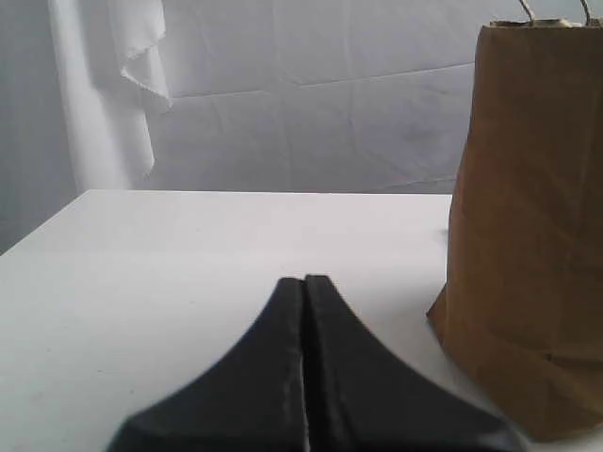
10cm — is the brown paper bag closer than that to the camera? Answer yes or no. No
